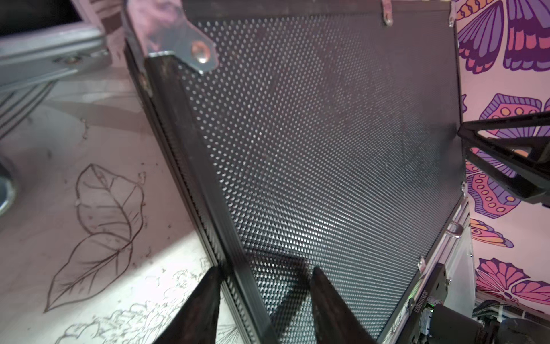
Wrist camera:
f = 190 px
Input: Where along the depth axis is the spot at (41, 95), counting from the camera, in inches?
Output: 3.4 inches
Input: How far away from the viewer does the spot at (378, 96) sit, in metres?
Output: 0.129 metres
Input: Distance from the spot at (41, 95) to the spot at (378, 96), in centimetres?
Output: 18.1 centimetres
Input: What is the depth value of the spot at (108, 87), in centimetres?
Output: 9.8 centimetres
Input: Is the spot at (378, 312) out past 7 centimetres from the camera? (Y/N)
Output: Y
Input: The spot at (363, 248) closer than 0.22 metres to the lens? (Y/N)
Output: Y
